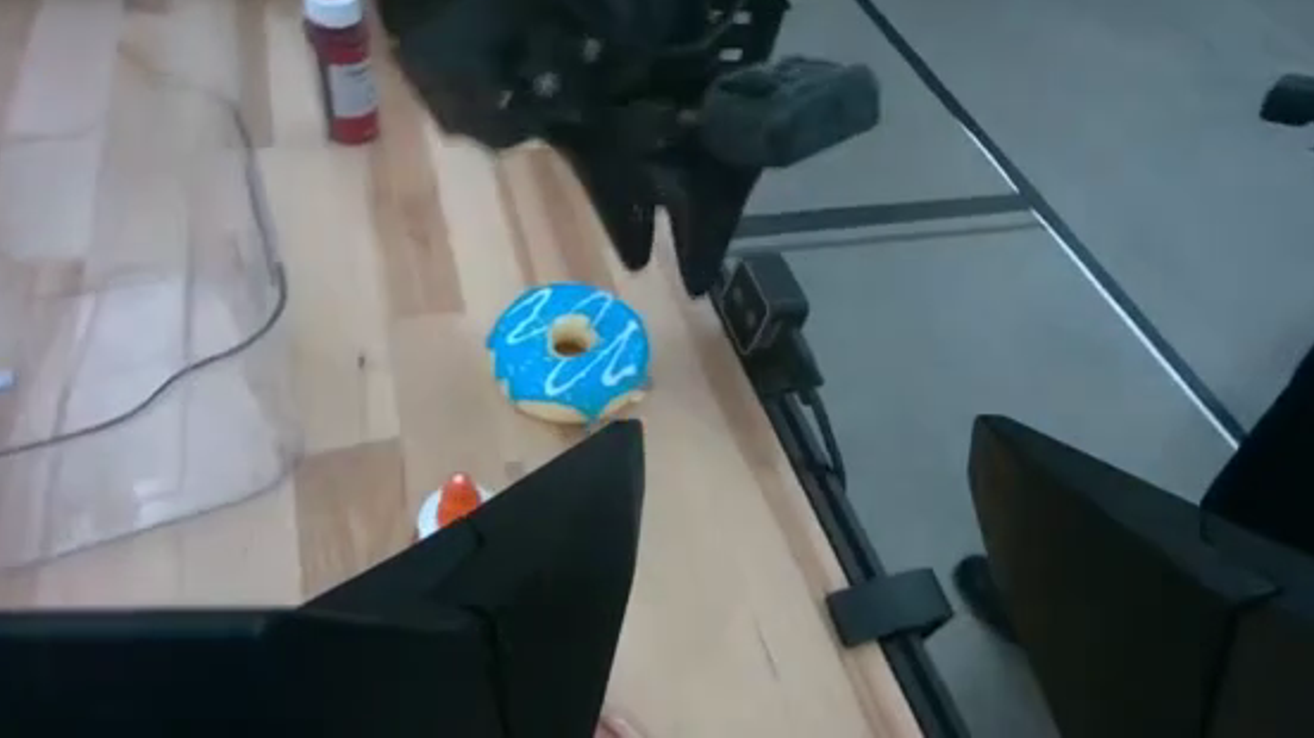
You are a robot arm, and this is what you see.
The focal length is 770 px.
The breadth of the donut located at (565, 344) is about 7.9 centimeters.
